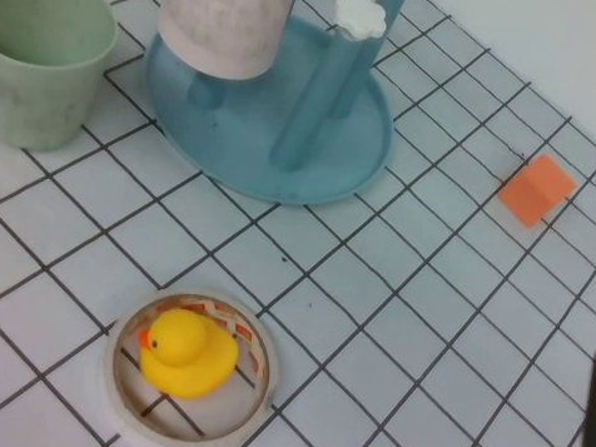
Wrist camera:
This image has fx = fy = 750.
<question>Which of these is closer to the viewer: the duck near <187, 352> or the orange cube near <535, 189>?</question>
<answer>the duck</answer>
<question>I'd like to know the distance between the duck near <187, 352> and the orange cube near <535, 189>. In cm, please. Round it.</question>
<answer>approximately 30cm</answer>
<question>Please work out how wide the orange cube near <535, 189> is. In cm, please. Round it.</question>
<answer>approximately 5cm</answer>
